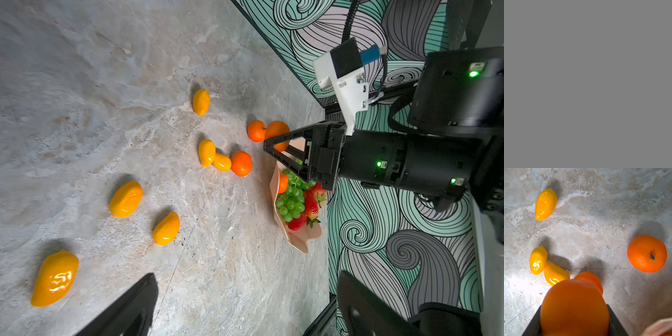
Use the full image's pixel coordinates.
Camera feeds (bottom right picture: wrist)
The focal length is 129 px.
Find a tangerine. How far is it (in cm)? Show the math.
Position in the image: (574, 323)
Edges: (540, 316), (609, 316)
Size in the image = 609 - 540 = 69 px
Physical size ≈ 3.8 cm
Depth = focal length · physical size / size in the image = 129 · 3.8 / 69 = 7.1 cm
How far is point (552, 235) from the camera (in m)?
0.183
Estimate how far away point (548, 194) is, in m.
0.154
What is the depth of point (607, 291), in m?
0.187
